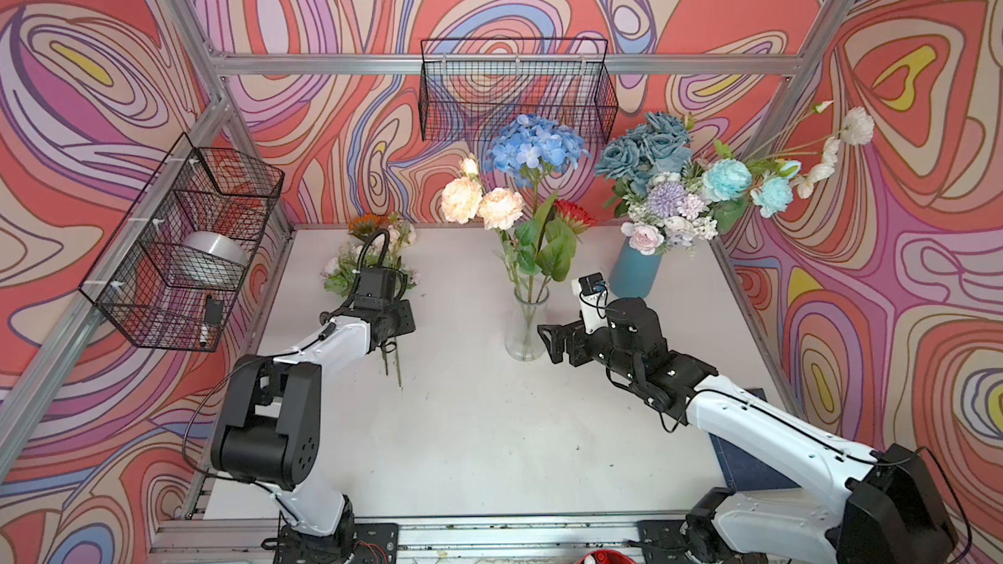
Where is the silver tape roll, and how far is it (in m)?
(217, 258), 0.706 m
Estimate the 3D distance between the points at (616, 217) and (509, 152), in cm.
30.8
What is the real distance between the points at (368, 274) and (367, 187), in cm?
49.6
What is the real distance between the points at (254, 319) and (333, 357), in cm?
63.9
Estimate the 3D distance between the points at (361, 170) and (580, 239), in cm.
61.9
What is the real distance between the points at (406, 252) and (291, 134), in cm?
38.8
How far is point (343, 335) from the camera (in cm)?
61.6
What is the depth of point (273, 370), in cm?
51.3
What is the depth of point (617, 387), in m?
0.69
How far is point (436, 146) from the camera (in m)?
1.10
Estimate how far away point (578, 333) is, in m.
0.72
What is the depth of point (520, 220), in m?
0.74
